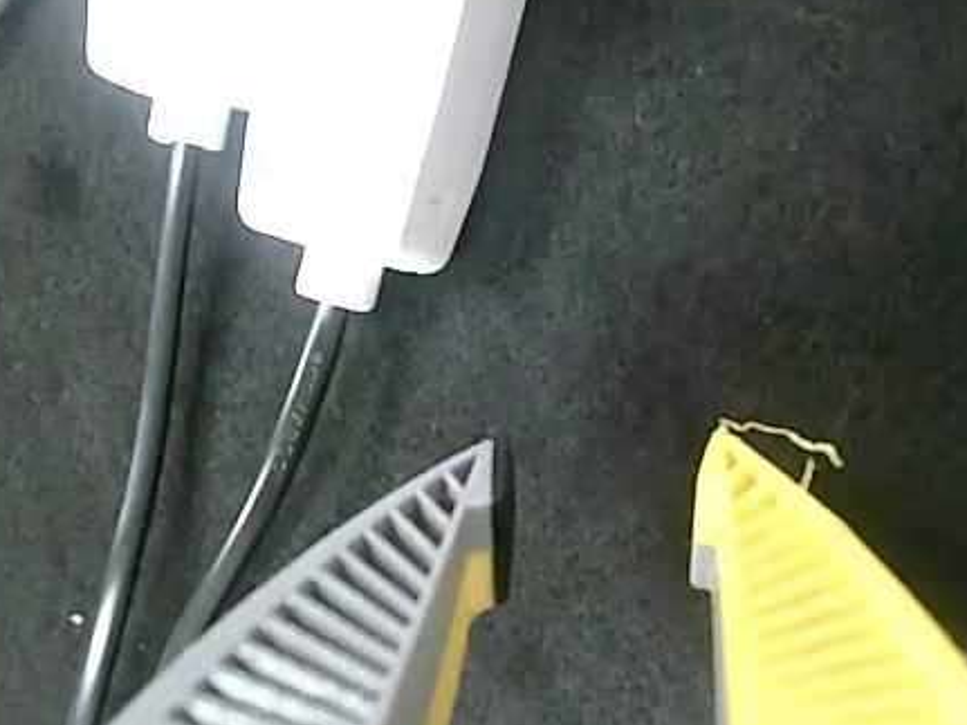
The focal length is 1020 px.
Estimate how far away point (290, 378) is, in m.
0.160
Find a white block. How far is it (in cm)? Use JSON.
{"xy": [312, 16], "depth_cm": 13.8}
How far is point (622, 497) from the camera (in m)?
0.140
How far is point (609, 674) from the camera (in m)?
0.139
